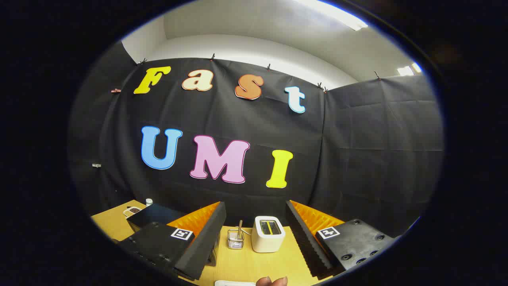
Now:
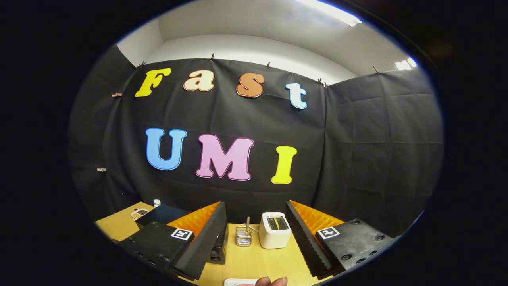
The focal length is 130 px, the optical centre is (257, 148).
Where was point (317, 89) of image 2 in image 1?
[317, 93]
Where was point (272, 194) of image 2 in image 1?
[265, 197]
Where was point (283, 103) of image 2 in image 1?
[281, 107]
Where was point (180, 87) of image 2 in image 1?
[178, 86]
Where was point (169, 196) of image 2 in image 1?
[161, 196]
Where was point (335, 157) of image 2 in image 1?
[331, 162]
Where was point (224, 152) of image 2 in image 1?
[219, 154]
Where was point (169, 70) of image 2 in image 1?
[169, 68]
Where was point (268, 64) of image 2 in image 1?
[268, 66]
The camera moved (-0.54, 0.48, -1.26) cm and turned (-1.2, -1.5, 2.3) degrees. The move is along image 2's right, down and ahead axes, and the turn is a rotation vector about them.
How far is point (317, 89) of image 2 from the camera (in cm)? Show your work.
In image 1: (317, 93)
Lens distortion: too large to triangulate
Depth ≈ 99.9 cm
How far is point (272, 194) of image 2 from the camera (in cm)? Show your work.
In image 1: (265, 197)
Lens distortion: too large to triangulate
Depth ≈ 85.4 cm
